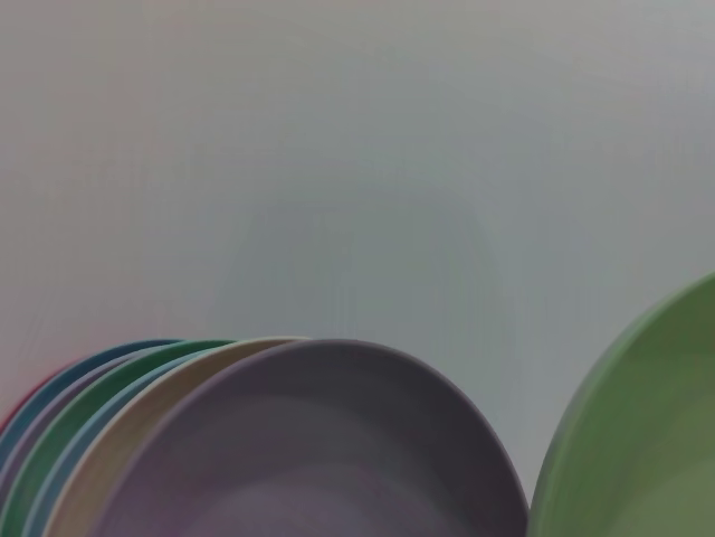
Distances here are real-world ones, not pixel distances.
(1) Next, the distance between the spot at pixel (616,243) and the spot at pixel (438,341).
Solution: approximately 16.6 cm
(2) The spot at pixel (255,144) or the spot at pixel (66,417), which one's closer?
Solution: the spot at pixel (66,417)
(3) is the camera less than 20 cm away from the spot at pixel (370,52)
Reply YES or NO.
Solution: NO
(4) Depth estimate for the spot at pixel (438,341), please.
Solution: approximately 47.7 cm
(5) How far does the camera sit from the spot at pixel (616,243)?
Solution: approximately 52.6 cm
